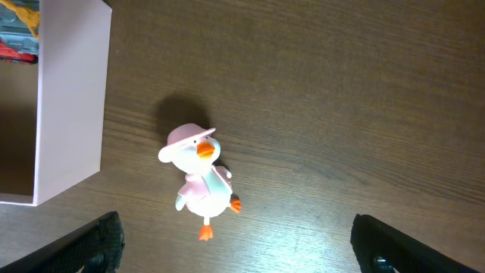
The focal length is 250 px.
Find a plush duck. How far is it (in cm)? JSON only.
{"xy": [191, 150], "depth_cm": 24.8}
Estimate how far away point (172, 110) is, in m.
0.291
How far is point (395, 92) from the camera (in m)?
0.311
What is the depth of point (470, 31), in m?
0.309
